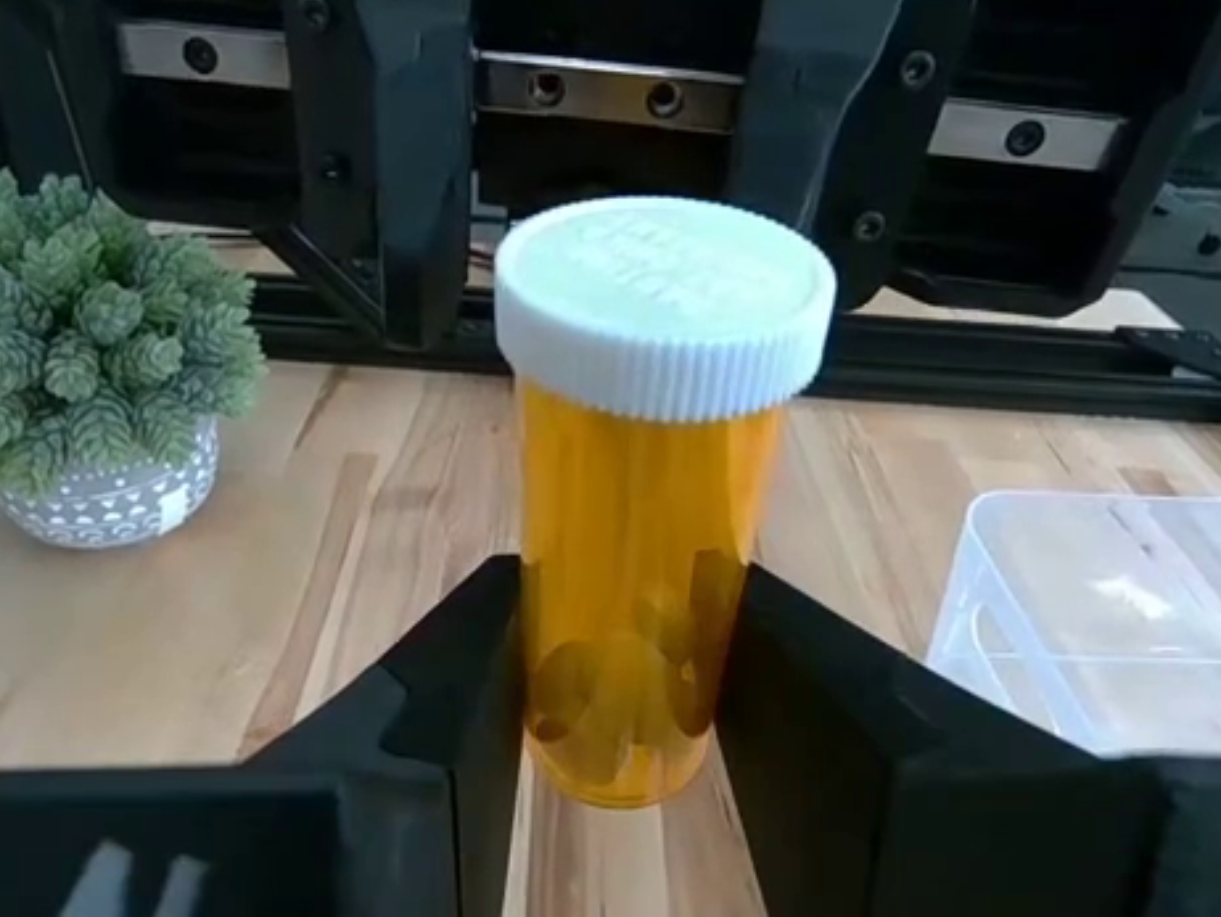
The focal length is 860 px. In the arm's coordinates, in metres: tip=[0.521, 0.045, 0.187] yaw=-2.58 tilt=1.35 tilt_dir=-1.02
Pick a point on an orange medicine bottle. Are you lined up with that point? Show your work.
Orange medicine bottle: pixel (646, 537)
Where the gripper would land, going straight down: (631, 585)
Gap right in the image ≈ -0.003 m
Gap up in the image ≈ -0.022 m (measured parallel to the ground, though from here the point appears above the landing spot)
Image right, in the arm's axes = (cos(yaw), sin(yaw)) = (cos(-2.58), sin(-2.58)) = (-0.846, -0.533)
Image up, in the arm's axes = (-sin(yaw), cos(yaw)) = (0.533, -0.846)
Move = gap right * image right + gap up * image up = -0.003 * (-0.846, -0.533) + (-0.022) * (0.533, -0.846) = (-0.009, 0.020) m
New position = tip + move = (0.521, 0.045) + (-0.009, 0.020) = (0.512, 0.065) m
Length of the move = sqrt((-0.009)^2 + 0.020^2) = 0.022 m
Lined up (within 0.02 m)? 0.022 >= 0.02, so no
